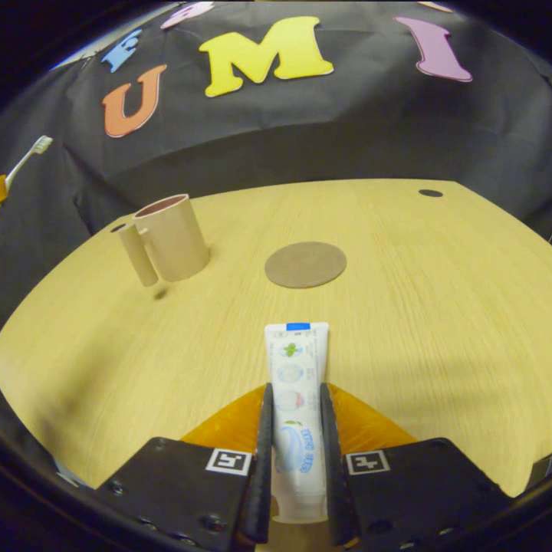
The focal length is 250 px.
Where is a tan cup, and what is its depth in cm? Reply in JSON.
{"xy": [162, 240], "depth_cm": 23.5}
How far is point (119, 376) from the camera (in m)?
0.161
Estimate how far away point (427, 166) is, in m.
0.477
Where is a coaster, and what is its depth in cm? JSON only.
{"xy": [305, 263], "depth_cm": 26.5}
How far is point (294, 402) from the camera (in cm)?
12.6
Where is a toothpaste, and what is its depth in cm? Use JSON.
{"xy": [295, 340], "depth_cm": 16.4}
